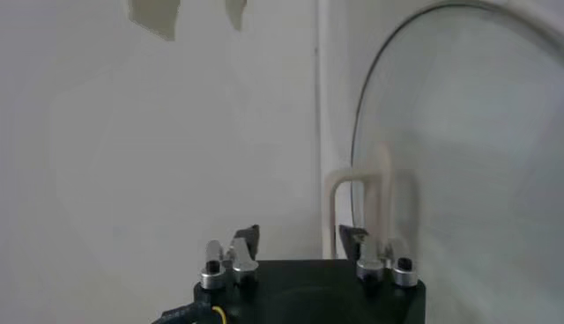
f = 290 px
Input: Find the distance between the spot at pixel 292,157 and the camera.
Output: The distance between the lens and the spot at pixel 292,157 is 585 millimeters.
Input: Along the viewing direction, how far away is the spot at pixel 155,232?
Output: From the viewpoint of this photo, the spot at pixel 155,232 is 607 millimeters away.
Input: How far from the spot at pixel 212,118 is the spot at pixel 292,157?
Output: The spot at pixel 212,118 lies at a distance from the spot at pixel 292,157 of about 171 millimeters.
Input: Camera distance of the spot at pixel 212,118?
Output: From the viewpoint of this photo, the spot at pixel 212,118 is 552 millimeters away.
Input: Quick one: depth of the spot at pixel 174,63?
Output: From the lens, the spot at pixel 174,63 is about 519 millimeters away.
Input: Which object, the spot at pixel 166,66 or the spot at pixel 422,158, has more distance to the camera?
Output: Of the spot at pixel 166,66 and the spot at pixel 422,158, the more distant from the viewpoint is the spot at pixel 166,66.
